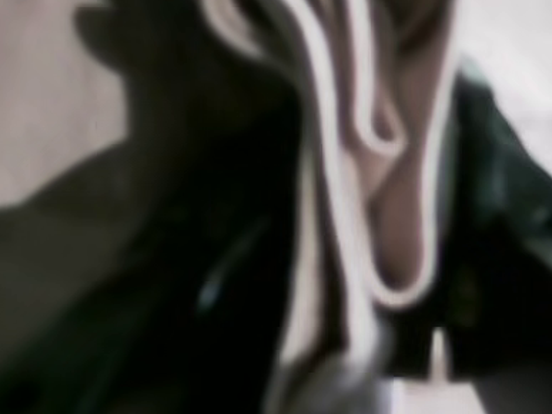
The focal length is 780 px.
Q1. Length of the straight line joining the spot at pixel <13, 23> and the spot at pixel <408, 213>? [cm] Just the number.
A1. 11.0

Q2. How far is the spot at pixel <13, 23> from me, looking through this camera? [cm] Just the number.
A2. 16.9

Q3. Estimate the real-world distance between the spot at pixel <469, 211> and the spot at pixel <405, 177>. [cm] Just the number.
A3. 1.1

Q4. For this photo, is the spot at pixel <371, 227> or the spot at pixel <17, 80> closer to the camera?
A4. spot at pixel <371, 227>

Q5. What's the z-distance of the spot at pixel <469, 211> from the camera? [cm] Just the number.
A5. 8.9

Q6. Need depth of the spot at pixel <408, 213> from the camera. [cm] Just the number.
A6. 9.5

